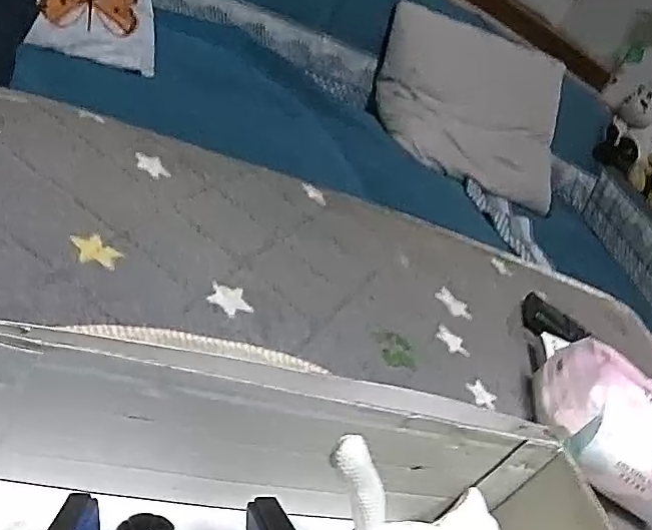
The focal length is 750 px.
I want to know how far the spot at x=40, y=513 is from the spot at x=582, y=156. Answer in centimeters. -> approx. 246.2 cm
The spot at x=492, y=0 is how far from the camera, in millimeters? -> approx. 2440 mm
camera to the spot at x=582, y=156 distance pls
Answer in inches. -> approx. 95.9 in
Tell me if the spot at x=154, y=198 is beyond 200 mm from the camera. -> yep
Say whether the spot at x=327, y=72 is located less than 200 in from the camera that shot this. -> yep
